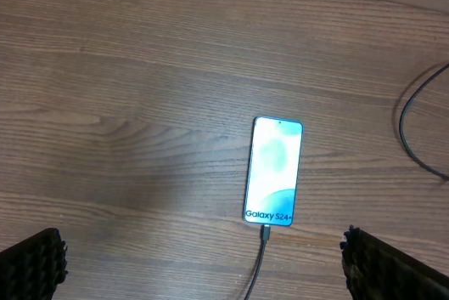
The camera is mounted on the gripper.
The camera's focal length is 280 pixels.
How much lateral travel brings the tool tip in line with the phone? Approximately 113 mm to the right.
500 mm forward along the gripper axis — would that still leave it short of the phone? no
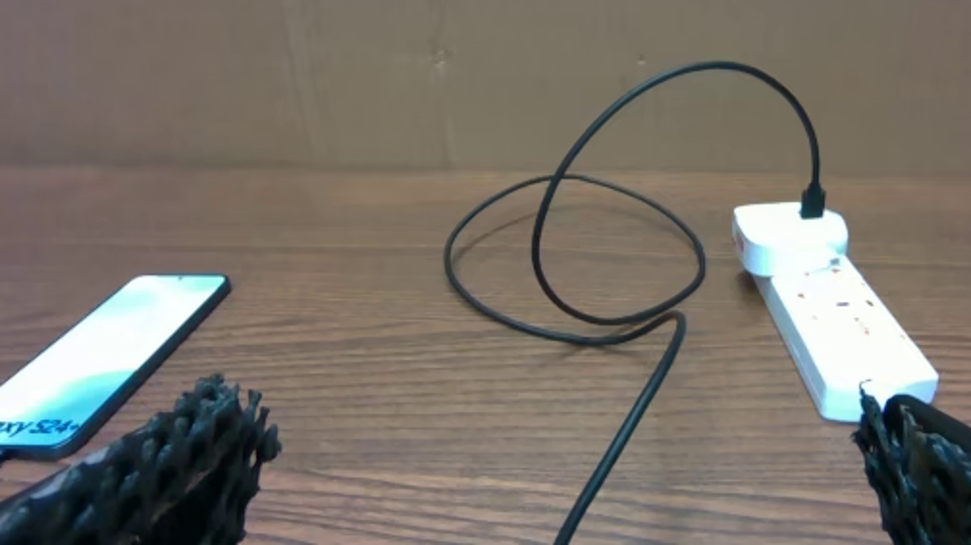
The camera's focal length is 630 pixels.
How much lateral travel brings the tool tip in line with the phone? Approximately 290 mm to the left.
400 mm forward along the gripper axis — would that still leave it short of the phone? no
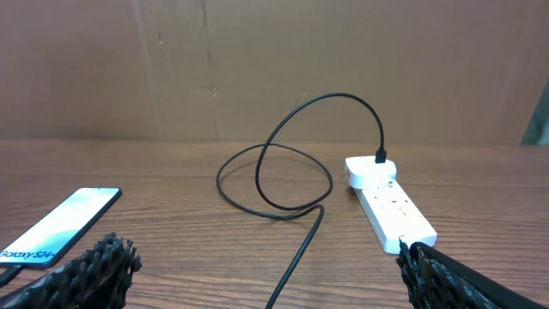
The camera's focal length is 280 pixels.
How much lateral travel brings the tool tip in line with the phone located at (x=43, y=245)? Approximately 286 mm to the left.
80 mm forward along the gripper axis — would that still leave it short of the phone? yes
